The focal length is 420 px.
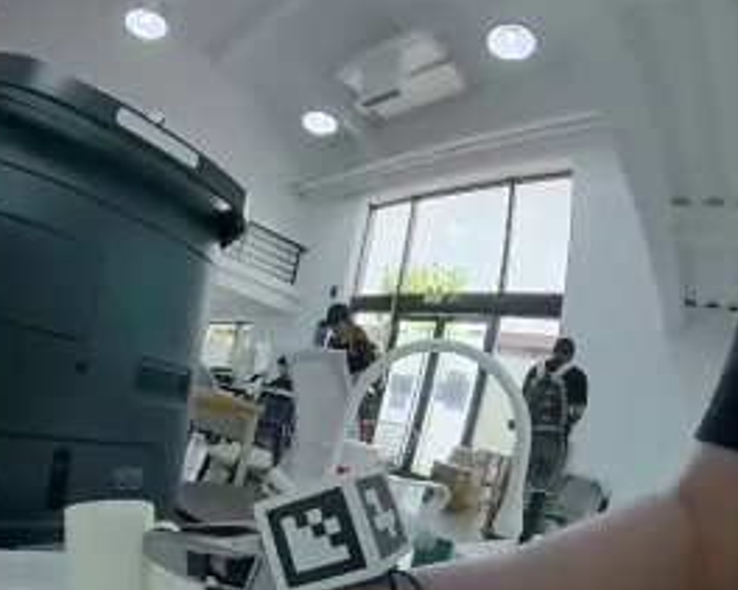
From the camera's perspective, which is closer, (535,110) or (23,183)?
(23,183)

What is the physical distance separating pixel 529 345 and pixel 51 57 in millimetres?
6874

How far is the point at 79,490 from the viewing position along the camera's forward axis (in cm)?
41.4

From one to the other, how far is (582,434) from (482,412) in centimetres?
158.9

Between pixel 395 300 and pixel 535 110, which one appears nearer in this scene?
pixel 535 110

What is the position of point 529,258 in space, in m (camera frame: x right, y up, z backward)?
(2.093, 0.512, -5.973)

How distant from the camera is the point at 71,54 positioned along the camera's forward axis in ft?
14.130

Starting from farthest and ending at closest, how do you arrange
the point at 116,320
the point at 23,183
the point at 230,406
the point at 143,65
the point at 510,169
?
the point at 510,169 → the point at 143,65 → the point at 230,406 → the point at 116,320 → the point at 23,183

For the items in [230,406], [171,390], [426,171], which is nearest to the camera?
[171,390]

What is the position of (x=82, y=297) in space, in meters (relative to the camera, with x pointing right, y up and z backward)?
(-0.337, 0.014, -0.439)

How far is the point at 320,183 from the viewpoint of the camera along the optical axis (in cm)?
744.1

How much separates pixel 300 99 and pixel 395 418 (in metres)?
4.930

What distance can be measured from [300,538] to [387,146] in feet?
23.118

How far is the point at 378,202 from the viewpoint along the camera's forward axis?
762.9 cm

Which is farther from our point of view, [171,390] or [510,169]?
[510,169]

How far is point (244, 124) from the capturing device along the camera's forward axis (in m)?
6.399

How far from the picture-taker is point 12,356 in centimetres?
35.3

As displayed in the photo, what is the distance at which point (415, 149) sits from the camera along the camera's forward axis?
256.42 inches

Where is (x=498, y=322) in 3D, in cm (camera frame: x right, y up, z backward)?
(173.5, -32.8, -603.4)

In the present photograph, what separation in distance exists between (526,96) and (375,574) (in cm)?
627.8

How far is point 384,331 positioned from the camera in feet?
23.040

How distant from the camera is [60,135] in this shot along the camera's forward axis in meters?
0.403

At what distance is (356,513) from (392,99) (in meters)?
6.657
